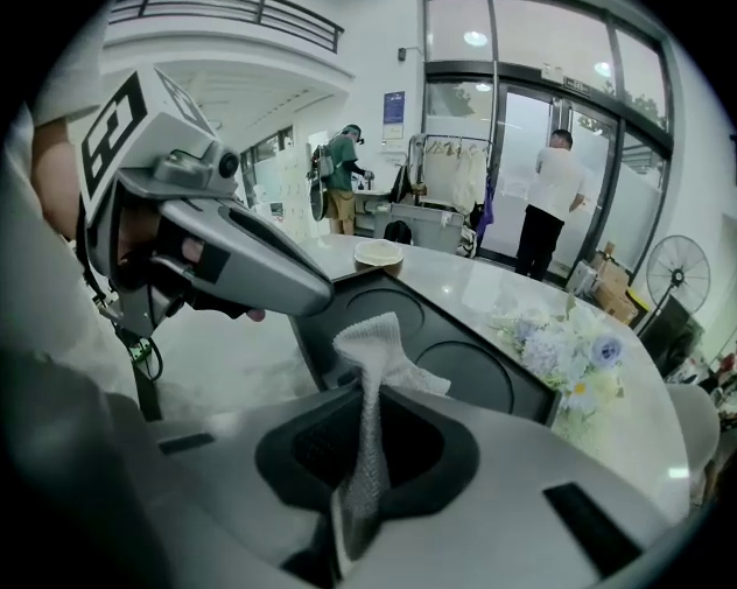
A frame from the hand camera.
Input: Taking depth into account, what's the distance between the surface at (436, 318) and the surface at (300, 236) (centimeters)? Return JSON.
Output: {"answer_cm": 345.9}
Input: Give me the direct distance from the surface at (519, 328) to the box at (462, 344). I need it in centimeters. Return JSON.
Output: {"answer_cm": 15.5}
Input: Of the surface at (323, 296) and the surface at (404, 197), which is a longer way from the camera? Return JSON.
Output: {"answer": "surface at (404, 197)"}
